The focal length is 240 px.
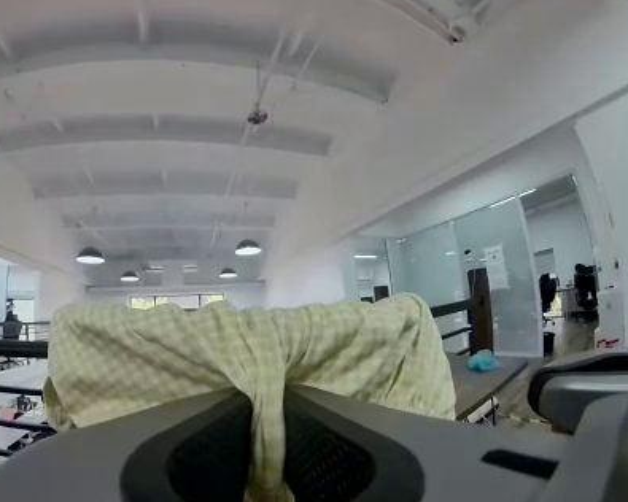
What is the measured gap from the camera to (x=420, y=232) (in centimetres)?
494.1

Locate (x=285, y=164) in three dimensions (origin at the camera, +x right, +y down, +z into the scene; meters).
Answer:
(-0.448, -1.474, 3.944)

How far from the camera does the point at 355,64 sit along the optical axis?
240.4 centimetres

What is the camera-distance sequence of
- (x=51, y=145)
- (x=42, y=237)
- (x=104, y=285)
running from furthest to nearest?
(x=104, y=285) > (x=42, y=237) > (x=51, y=145)

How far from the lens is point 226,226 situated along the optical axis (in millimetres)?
5312

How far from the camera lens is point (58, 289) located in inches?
126.74

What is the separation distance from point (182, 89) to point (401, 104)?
2626mm

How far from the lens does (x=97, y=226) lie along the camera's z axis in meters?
3.593

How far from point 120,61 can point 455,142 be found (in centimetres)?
350.9

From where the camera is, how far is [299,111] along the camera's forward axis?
9.820 ft

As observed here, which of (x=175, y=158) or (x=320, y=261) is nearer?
(x=175, y=158)

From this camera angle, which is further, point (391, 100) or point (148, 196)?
point (148, 196)

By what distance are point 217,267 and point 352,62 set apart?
489.4 cm

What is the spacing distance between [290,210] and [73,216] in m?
4.502

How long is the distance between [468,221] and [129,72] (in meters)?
5.417

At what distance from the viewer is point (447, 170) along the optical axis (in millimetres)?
2473

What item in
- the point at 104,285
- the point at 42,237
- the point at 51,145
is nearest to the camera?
the point at 51,145

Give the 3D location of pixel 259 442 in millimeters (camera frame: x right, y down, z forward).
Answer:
(-22, 91, 93)

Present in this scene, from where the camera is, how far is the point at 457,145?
91.87 inches

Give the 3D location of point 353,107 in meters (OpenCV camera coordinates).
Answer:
(0.595, -1.935, 3.058)

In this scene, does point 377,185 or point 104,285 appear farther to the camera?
point 104,285

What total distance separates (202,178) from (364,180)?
2.642 m

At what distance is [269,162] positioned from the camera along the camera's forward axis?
3.803 m
